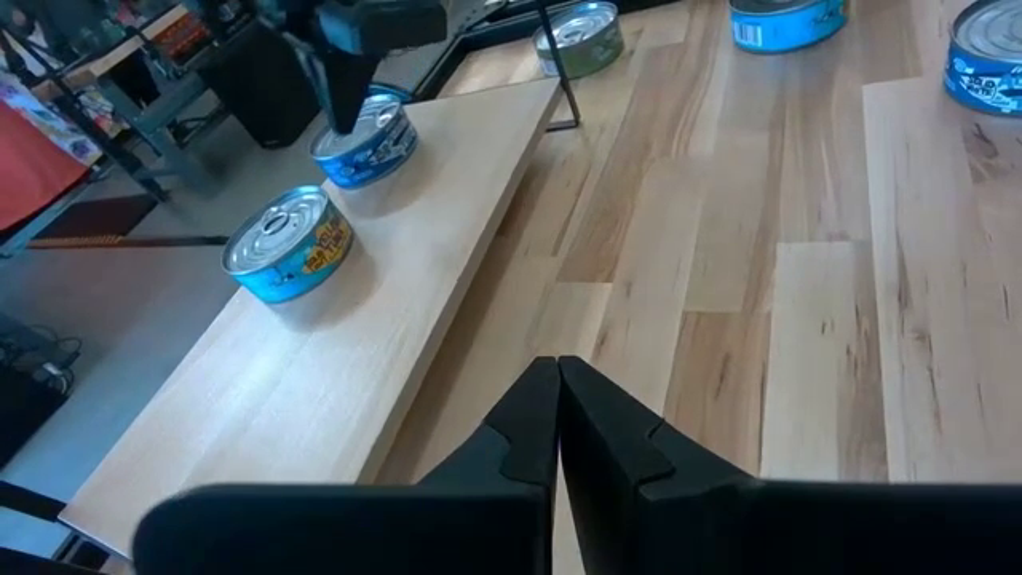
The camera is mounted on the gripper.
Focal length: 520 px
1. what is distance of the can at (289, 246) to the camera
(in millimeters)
Looks like 332 mm.
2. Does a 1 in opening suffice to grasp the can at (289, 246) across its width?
no
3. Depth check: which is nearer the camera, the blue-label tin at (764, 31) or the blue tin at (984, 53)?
It looks like the blue tin is nearer.
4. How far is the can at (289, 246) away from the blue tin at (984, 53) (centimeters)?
My estimate is 41.2 cm.
